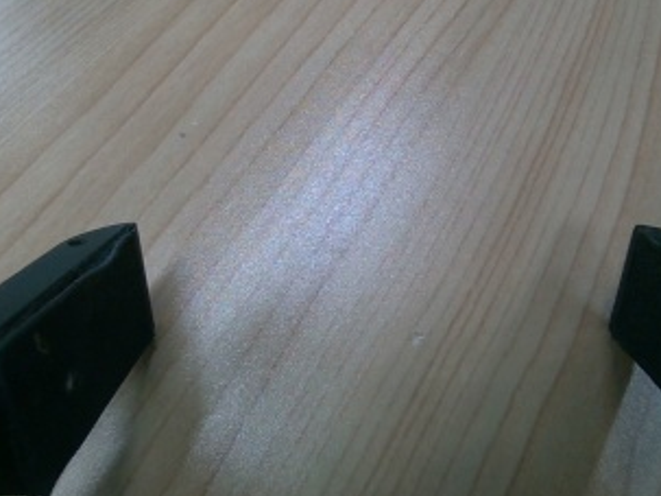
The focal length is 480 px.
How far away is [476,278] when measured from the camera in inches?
3.93

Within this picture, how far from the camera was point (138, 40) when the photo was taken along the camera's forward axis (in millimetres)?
127

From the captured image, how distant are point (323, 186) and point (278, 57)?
4.0 cm

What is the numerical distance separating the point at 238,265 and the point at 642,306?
0.076 metres

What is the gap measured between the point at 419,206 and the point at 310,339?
0.038 m

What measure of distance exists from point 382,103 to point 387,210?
30 millimetres

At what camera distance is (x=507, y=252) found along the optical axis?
10.2cm

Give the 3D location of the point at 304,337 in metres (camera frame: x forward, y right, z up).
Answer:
(0.096, -0.005, -0.018)

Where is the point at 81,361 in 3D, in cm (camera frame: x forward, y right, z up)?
(6.8, -3.5, -1.6)

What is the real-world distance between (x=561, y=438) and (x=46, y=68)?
14.7cm

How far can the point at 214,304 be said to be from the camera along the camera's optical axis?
99mm

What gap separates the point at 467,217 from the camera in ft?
0.346

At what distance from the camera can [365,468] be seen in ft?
0.284

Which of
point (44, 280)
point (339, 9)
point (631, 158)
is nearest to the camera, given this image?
point (44, 280)

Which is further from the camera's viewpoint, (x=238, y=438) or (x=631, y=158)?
(x=631, y=158)

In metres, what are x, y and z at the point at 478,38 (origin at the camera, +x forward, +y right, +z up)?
(0.126, 0.040, 0.056)

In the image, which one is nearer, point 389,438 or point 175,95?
point 389,438

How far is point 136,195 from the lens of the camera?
4.31 inches

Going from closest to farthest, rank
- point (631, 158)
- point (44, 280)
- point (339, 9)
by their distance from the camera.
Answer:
point (44, 280) < point (631, 158) < point (339, 9)

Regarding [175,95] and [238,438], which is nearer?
[238,438]

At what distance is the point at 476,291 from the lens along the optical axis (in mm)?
99

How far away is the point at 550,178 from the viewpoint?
10.9 cm

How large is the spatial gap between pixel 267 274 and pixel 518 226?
56mm
